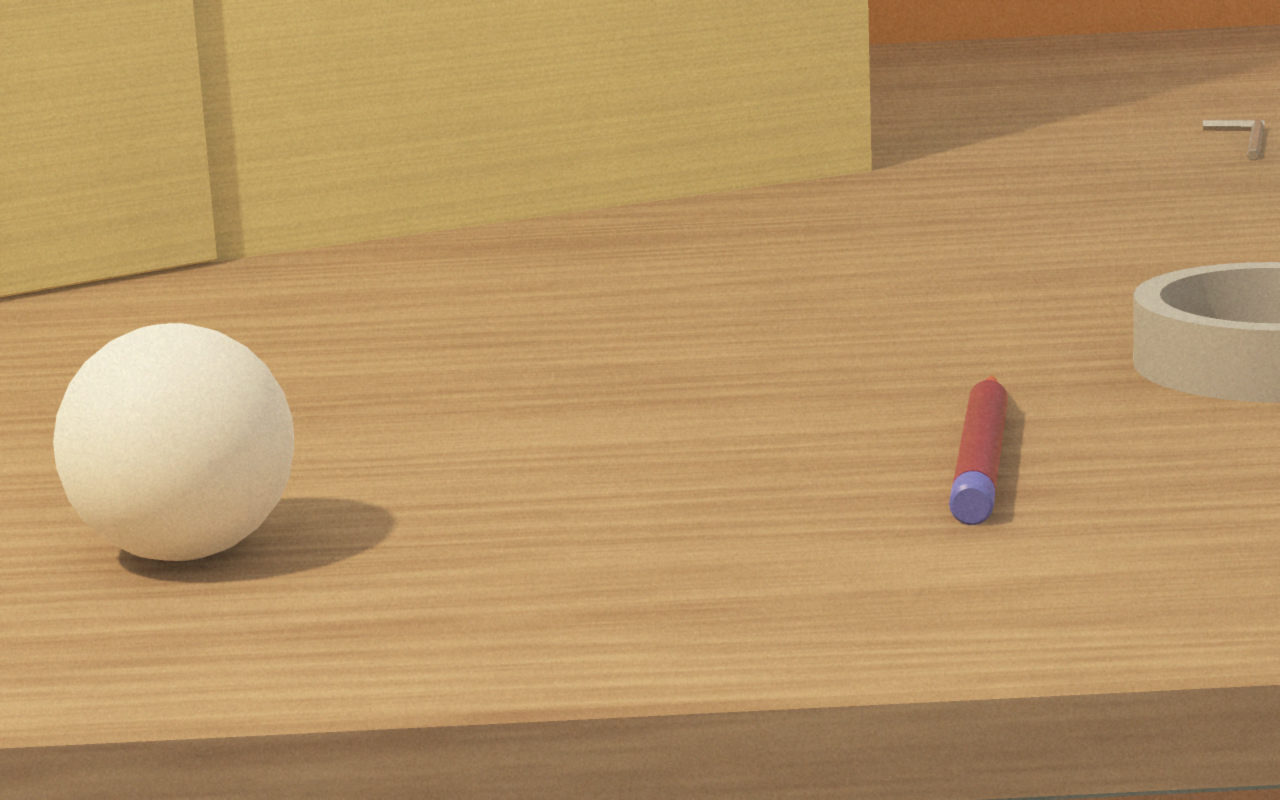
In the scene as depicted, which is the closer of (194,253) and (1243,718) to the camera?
(1243,718)

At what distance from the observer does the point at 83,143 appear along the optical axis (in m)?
1.051

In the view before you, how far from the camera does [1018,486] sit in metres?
0.765

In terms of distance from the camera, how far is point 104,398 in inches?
27.70

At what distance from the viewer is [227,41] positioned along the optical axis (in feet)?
3.543

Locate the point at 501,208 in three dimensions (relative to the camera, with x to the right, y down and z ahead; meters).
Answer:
(-0.061, -0.085, 1.149)

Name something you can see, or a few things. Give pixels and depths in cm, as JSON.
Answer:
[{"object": "marker", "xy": [979, 453], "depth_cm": 75.6}]

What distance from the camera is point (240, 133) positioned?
109.2cm

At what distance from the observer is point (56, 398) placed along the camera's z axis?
0.905m

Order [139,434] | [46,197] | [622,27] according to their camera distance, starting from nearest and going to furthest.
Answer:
[139,434], [46,197], [622,27]

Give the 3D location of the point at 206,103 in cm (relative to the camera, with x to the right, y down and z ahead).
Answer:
(-18.1, -12.4, 108.3)

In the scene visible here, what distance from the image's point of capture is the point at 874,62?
5.016ft

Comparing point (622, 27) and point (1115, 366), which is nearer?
point (1115, 366)

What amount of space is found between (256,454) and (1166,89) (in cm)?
80.9

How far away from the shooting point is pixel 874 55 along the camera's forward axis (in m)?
1.554

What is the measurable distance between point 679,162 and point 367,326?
0.802 feet

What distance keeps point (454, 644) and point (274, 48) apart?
0.486m

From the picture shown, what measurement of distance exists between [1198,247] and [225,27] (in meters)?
0.409
